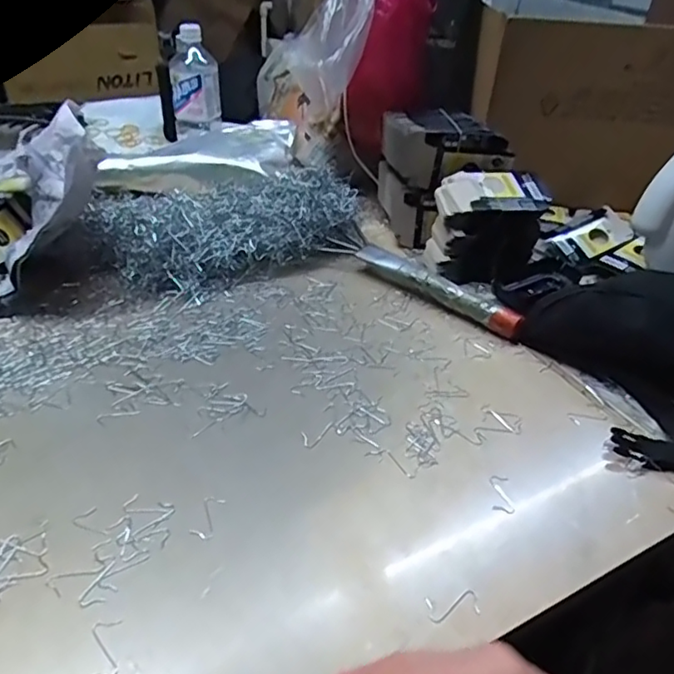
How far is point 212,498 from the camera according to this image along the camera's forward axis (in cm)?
43.7

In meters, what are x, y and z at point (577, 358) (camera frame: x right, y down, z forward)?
(0.233, 0.021, 0.562)

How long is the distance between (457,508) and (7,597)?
311 millimetres

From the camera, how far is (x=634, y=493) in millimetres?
460

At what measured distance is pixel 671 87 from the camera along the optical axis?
2.415 feet

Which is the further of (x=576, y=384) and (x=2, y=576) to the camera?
(x=576, y=384)

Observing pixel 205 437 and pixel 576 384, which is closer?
pixel 205 437

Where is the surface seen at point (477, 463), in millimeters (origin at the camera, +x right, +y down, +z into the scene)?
(115, 103, 475)

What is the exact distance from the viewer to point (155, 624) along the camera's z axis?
362mm

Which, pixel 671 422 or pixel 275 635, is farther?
pixel 671 422

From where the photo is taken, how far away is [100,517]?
1.378ft

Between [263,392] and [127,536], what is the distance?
0.170 meters

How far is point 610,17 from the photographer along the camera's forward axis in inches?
69.63

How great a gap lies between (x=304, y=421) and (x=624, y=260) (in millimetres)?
446

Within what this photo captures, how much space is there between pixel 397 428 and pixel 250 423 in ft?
0.417

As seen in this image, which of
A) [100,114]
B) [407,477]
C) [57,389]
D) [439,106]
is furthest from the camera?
[100,114]

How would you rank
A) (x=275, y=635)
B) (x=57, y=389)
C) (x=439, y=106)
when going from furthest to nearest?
(x=439, y=106) → (x=57, y=389) → (x=275, y=635)

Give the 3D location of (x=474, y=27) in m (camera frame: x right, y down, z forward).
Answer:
(0.180, -0.404, 0.758)

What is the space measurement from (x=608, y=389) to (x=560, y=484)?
5.30 inches

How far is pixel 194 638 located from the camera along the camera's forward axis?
358mm

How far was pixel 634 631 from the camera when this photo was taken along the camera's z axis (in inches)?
22.61

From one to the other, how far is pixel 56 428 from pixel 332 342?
26.5 centimetres

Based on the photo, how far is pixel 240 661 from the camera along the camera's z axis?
1.151 feet
